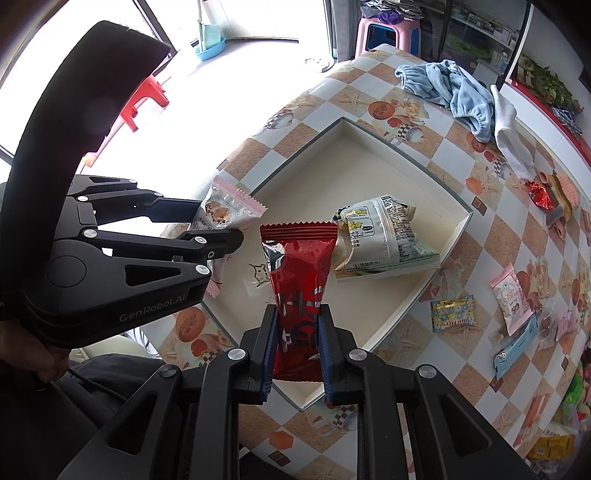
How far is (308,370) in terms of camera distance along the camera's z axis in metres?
0.104

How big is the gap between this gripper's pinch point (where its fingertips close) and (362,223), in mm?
105

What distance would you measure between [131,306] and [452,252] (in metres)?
0.298

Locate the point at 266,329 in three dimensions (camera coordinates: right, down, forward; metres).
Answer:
(-0.014, 0.033, 0.094)

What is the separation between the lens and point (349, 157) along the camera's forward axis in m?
0.278

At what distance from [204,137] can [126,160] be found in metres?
0.738

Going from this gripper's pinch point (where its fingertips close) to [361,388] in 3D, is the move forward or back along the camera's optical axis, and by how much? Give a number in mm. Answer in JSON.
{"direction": "back", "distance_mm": 65}

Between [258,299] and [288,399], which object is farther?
[258,299]

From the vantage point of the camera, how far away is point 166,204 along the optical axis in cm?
14.0

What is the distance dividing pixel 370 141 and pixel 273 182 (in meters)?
0.137

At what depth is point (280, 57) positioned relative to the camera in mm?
1243

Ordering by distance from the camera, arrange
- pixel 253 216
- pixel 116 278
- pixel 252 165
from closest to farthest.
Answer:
pixel 116 278 < pixel 253 216 < pixel 252 165

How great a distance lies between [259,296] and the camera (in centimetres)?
24.9

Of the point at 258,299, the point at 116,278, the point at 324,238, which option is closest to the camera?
the point at 116,278

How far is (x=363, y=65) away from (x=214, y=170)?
357 mm

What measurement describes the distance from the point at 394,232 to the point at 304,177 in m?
0.145

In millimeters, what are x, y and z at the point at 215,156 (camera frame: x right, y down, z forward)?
(-427, -498, 1060)

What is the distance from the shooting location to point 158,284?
0.244ft

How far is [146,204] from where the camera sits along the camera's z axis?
0.425ft

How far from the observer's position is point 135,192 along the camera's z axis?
12.3 centimetres

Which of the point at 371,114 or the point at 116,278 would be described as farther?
the point at 371,114

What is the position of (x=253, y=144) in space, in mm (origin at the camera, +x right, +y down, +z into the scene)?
(-66, -159, 305)

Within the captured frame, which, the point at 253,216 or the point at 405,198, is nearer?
the point at 253,216

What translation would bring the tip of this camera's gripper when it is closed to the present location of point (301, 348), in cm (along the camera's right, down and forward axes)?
(0.1, 1.1, -2.3)

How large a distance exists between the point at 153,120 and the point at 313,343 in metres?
1.967

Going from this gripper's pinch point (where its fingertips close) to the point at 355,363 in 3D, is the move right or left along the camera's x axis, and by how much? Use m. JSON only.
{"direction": "right", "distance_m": 0.019}

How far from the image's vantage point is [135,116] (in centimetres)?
139.9
